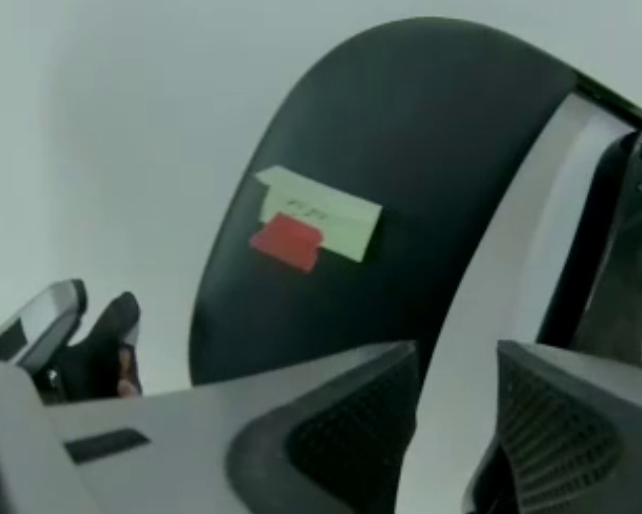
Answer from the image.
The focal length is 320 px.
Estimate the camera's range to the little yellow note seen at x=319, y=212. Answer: Approx. 22.1 cm
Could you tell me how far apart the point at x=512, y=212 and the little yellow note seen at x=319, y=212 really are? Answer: Approx. 14.7 cm
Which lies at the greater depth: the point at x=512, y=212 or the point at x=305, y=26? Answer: The point at x=305, y=26
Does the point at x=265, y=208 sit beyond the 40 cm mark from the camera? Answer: Nope
